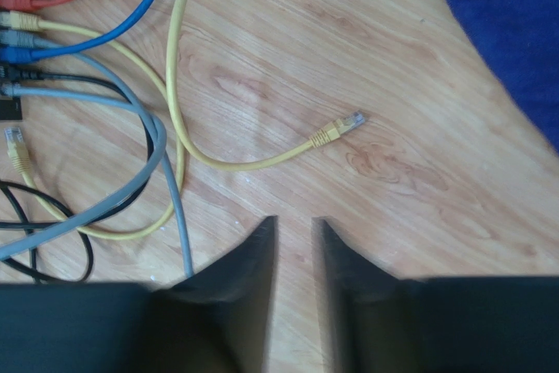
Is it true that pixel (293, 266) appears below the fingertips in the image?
Yes
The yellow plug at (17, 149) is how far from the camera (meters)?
About 0.310 m
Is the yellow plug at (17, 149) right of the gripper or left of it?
Left
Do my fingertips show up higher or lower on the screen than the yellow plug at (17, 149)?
Lower
